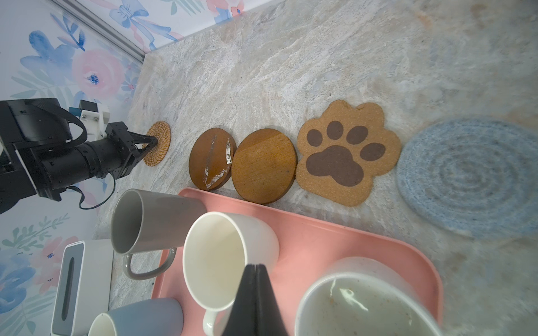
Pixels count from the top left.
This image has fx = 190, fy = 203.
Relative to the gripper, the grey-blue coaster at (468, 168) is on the right.
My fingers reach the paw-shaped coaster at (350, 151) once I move 11.8 centimetres to the right, 0.2 centimetres up and 14.9 centimetres forward.
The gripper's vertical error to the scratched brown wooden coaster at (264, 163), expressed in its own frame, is 3.5 centimetres down.
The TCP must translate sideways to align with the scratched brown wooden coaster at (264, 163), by 1.7 centimetres to the right.
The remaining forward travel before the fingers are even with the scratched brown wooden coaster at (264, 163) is 19.3 centimetres.
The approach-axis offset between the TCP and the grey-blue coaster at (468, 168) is 9.1 centimetres.
